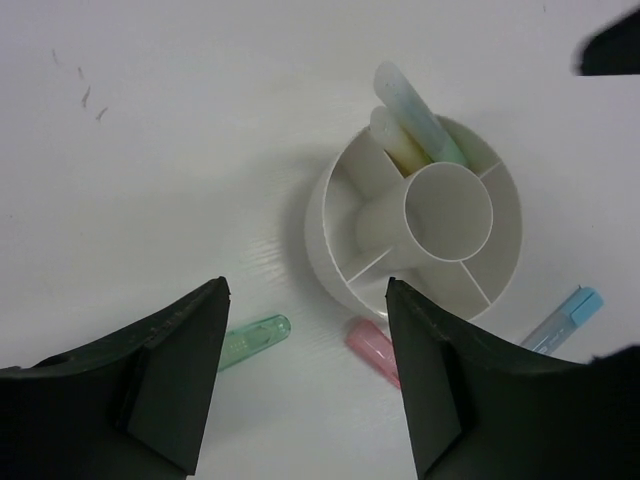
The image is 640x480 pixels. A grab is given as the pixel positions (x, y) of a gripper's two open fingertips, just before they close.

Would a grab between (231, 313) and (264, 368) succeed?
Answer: Yes

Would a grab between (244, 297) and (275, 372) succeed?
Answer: Yes

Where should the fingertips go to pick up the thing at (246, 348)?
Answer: [[245, 310], [267, 362]]

